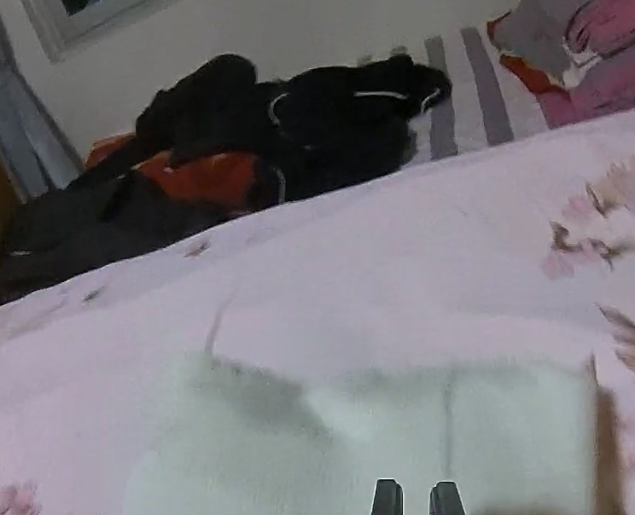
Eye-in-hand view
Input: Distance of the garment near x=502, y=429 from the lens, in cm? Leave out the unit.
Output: 20.9
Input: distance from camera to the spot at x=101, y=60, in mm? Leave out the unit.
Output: 1916
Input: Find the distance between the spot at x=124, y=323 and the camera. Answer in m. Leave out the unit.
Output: 0.469
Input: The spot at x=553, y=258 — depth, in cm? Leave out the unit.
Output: 33.8
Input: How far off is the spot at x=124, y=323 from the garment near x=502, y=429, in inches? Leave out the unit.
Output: 13.2
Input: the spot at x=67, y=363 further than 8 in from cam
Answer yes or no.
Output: yes
